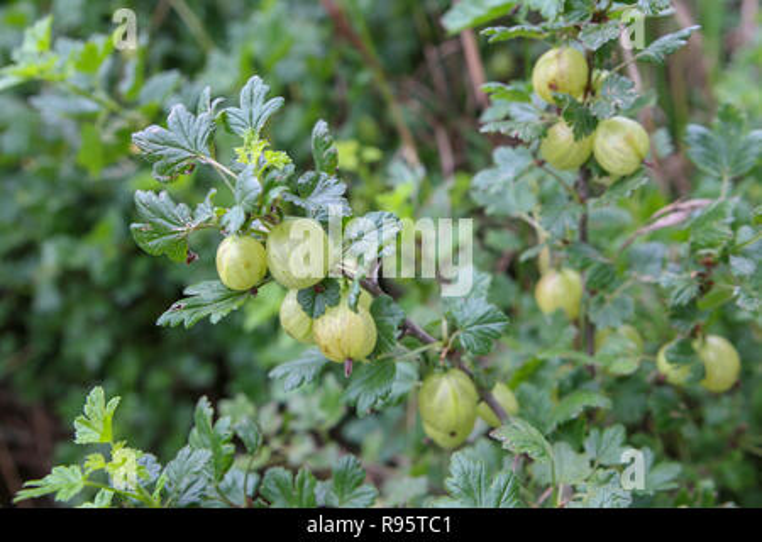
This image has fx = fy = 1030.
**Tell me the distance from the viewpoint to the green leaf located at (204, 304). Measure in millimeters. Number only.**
296

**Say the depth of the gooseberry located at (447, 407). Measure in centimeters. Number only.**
32.3

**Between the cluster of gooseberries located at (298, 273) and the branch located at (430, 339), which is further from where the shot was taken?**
branch

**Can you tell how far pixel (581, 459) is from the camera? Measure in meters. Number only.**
0.333

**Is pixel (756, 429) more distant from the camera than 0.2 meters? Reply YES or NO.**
YES.

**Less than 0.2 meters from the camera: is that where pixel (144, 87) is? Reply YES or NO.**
NO.

